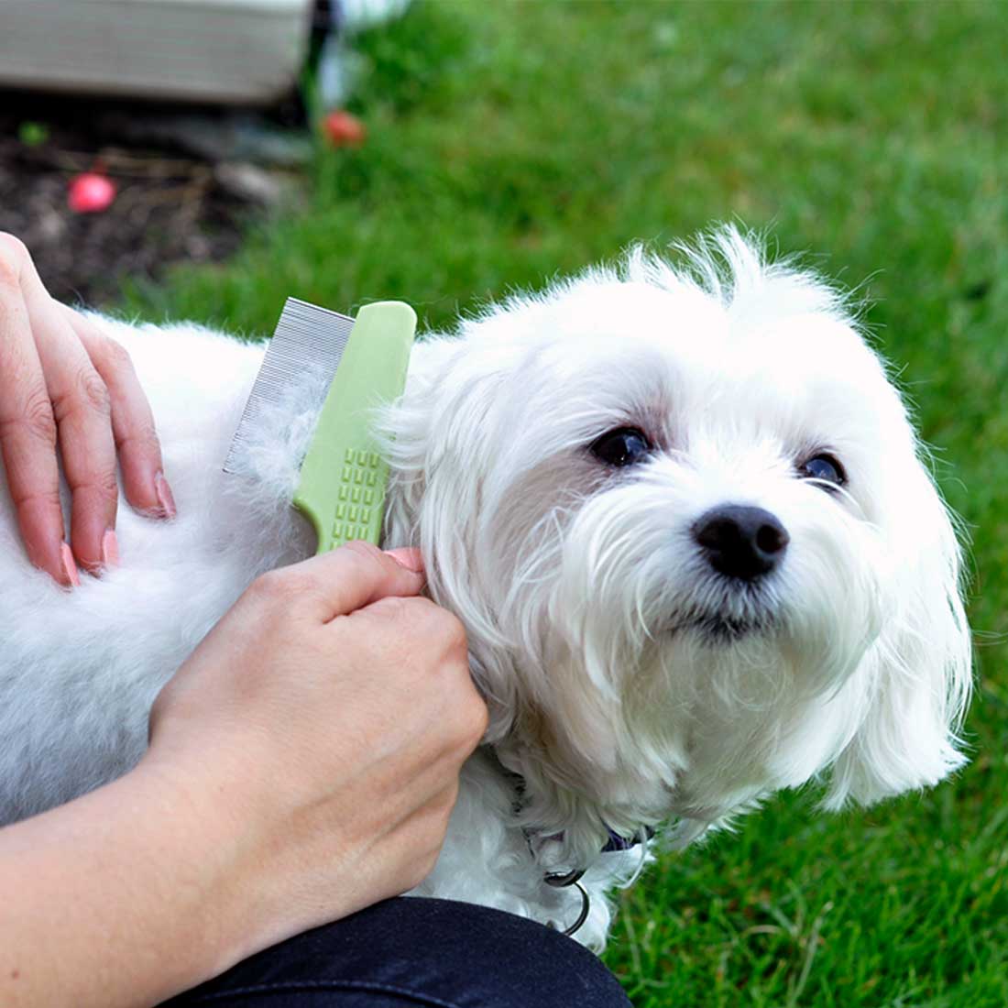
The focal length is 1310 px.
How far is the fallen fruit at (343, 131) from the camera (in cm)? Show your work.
Edge pixels: (321, 128), (364, 128)
Physical size ~ 12.0 cm
Size in the image = 364 - 321 = 43 px
Distance from the camera = focal length * physical size / size in the image = 1310 * 12.0 / 43 = 365.6 cm
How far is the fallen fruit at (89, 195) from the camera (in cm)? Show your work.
Edge pixels: (68, 192), (116, 192)
Physical size ~ 12.4 cm
Size in the image = 116 - 68 = 48 px
Distance from the camera = focal length * physical size / size in the image = 1310 * 12.4 / 48 = 338.4 cm
